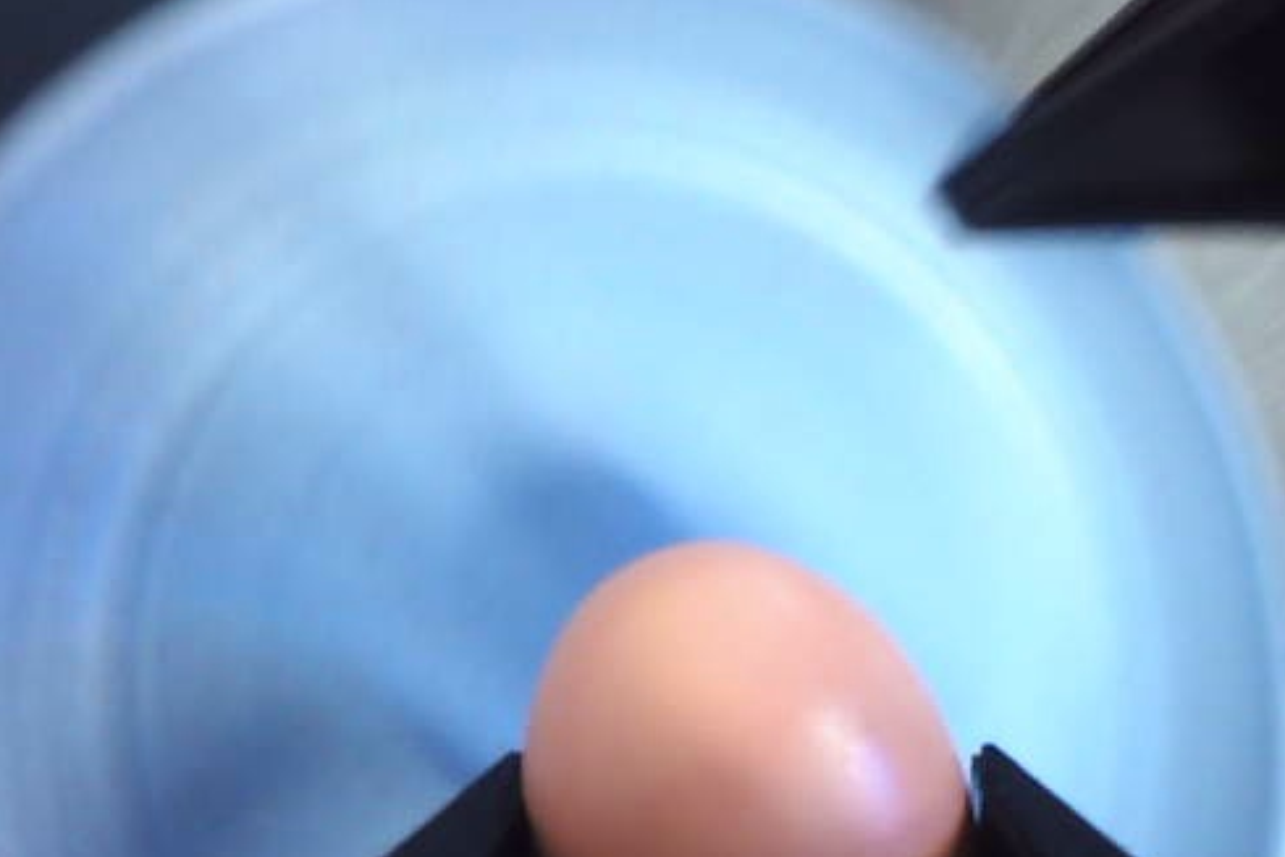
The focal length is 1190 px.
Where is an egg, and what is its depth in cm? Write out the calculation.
Location: (748, 808)
Edges: (539, 854), (969, 811)
Size in the image = sqrt((969 - 539)**2 + (854 - 811)**2) = 432 px
Physical size ~ 3.8 cm
Depth = focal length * physical size / size in the image = 1190 * 3.8 / 432 = 10.5 cm
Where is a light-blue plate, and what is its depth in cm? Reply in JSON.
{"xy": [462, 260], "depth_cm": 19.1}
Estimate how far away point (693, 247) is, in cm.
20.4
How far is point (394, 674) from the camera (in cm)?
18.3
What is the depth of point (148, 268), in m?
0.18
